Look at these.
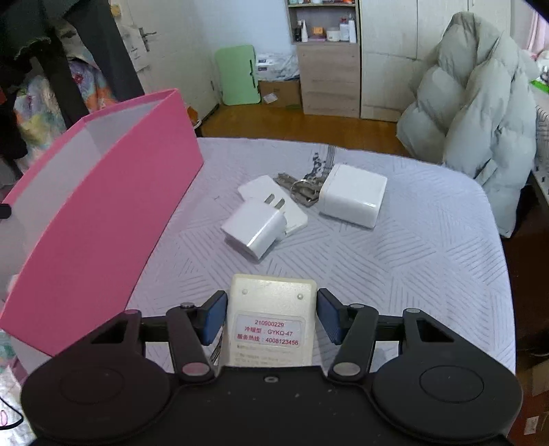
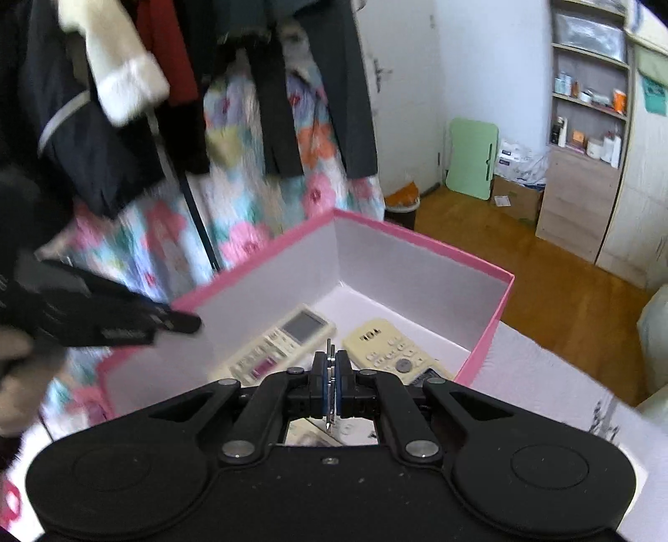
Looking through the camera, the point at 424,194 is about 86.2 inches away.
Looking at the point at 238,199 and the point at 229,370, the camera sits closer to the point at 229,370.
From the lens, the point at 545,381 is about 9.8 inches away.
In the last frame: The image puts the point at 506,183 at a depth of 69.0 inches.
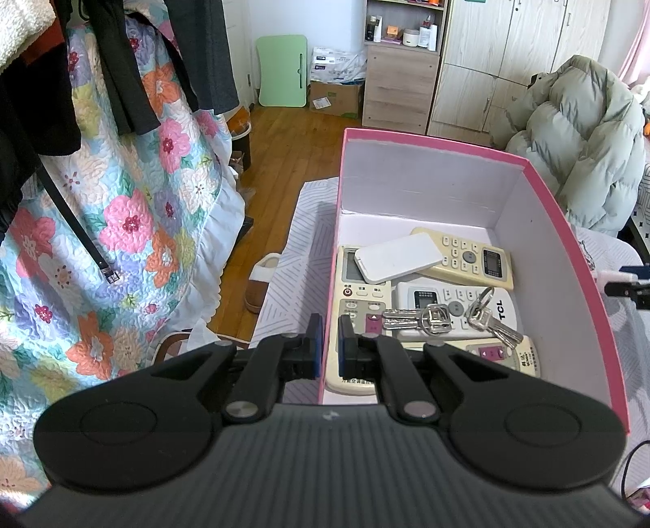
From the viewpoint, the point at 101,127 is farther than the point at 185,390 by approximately 14.9 inches.
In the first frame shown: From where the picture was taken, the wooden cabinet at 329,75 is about 61.4 inches away.
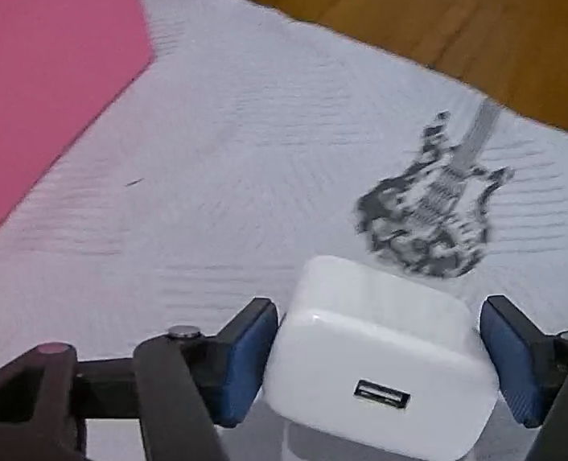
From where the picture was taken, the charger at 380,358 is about 4.4 inches away.
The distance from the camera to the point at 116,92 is 10.7 inches.
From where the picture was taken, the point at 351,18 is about 57.6 inches away.
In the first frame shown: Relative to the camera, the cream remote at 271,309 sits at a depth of 4.8 inches.
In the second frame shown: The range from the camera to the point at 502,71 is 55.4 inches.
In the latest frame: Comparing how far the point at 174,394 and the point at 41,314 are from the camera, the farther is the point at 41,314.
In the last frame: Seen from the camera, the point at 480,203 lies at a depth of 8.5 inches.
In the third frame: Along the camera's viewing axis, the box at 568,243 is 7.8 inches out.
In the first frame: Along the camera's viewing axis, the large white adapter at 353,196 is 8.2 inches out.
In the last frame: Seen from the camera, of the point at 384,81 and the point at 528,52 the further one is the point at 528,52.
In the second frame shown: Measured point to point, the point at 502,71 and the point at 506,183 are 31.0 inches apart.
